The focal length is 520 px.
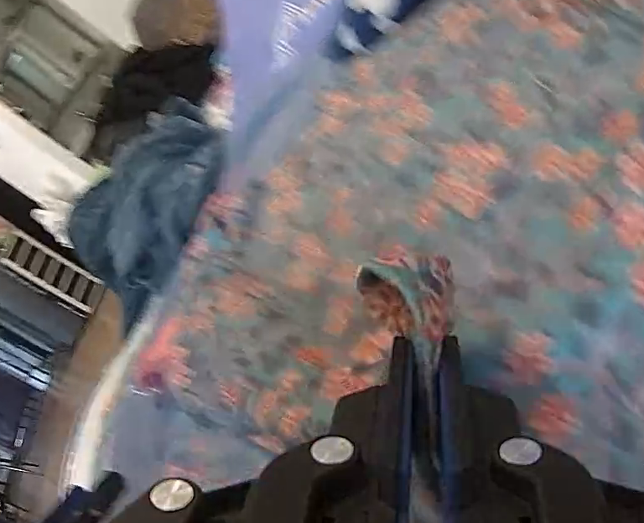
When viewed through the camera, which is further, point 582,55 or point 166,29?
point 166,29

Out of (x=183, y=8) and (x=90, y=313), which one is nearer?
(x=183, y=8)

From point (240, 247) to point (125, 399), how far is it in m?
0.573

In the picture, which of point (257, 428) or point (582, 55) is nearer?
point (582, 55)

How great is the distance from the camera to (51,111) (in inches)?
133.36

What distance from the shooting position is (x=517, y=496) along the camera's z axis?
0.069 m

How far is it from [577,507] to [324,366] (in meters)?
0.222

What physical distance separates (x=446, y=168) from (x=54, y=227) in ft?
11.337

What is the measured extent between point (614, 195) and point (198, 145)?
101.7 centimetres

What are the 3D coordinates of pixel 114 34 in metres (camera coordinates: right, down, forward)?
(-0.868, -0.866, 1.801)

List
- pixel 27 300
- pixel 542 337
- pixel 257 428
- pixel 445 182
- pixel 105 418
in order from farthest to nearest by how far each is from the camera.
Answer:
pixel 27 300, pixel 105 418, pixel 257 428, pixel 445 182, pixel 542 337

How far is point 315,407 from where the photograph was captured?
26.5cm

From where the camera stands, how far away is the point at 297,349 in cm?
30.7

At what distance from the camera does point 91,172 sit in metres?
2.976

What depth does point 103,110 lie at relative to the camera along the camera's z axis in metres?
1.382

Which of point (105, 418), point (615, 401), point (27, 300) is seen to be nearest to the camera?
point (615, 401)

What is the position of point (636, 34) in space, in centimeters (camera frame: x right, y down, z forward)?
(14.6, -10.7, 19.3)

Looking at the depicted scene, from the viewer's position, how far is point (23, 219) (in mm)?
3770

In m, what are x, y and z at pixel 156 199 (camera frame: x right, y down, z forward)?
(-0.348, -0.121, 1.029)

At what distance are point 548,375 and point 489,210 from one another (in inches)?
3.71

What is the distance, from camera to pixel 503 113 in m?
0.258

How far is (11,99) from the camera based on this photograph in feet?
10.521

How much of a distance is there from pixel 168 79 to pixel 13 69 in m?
2.990
